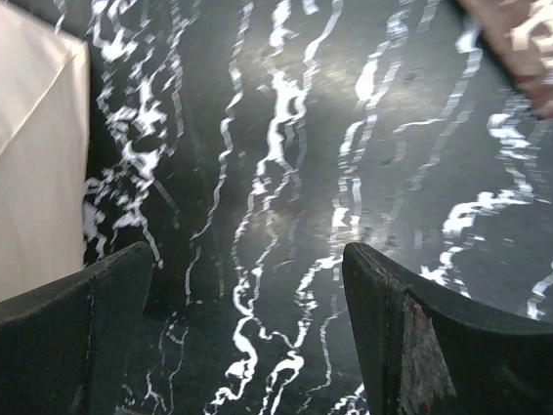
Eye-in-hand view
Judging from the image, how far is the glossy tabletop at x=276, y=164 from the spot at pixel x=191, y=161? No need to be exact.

~7 centimeters.

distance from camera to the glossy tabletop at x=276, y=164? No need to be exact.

~29 centimeters.

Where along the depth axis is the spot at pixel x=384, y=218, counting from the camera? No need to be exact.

~30 centimeters.

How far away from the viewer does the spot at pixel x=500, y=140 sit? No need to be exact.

~28 centimeters.

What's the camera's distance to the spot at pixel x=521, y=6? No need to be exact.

~24 centimeters.

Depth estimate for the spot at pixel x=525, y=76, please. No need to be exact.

~26 centimeters.

